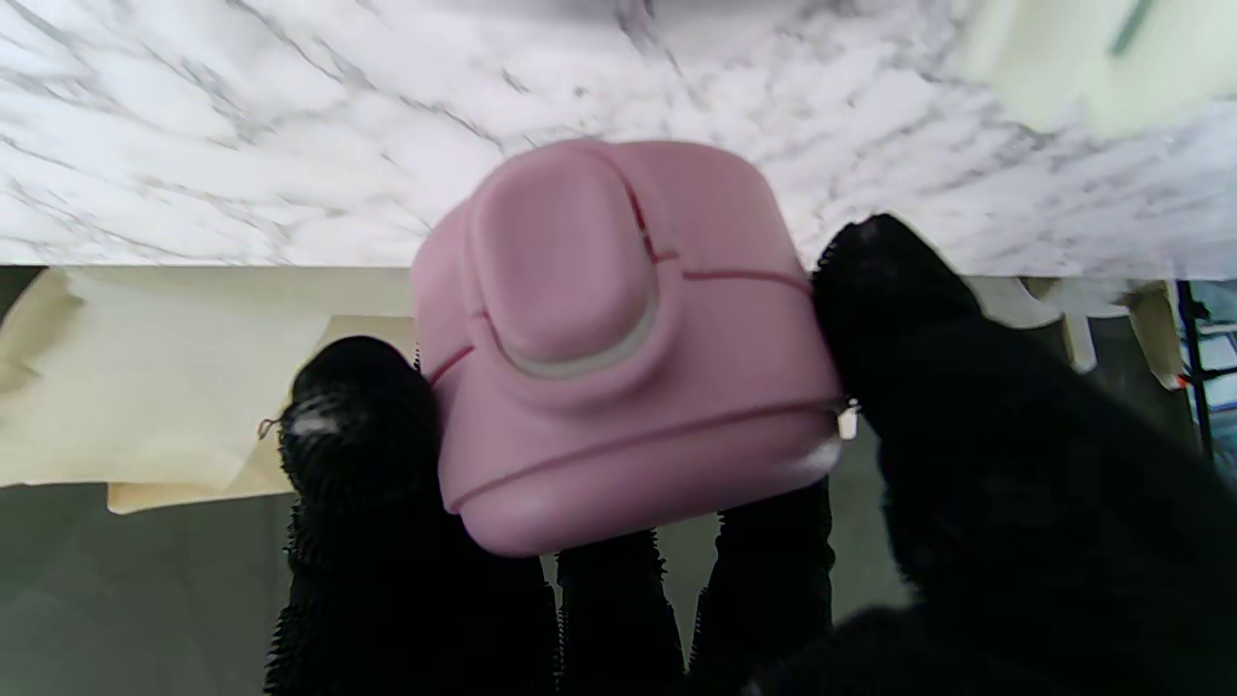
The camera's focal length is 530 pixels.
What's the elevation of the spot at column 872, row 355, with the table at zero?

Around 11 cm.

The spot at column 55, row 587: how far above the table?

Around 20 cm.

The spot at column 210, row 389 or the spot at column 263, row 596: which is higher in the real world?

The spot at column 263, row 596.

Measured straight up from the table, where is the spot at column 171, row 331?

Around 3 cm.

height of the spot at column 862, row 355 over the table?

Around 11 cm.

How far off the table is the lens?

Around 11 cm.

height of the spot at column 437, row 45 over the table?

Around 0 cm.

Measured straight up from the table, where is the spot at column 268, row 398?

Around 8 cm.

